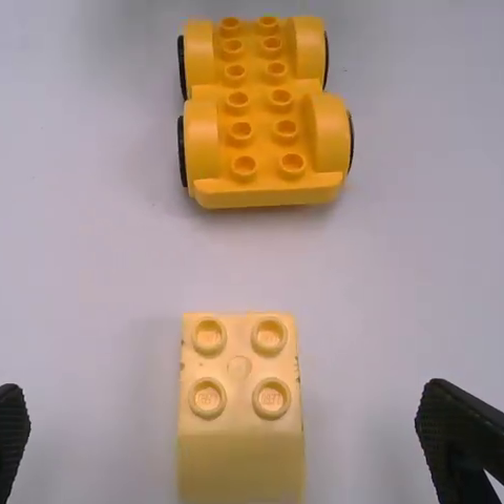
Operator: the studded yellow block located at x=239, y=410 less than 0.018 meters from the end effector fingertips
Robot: yes
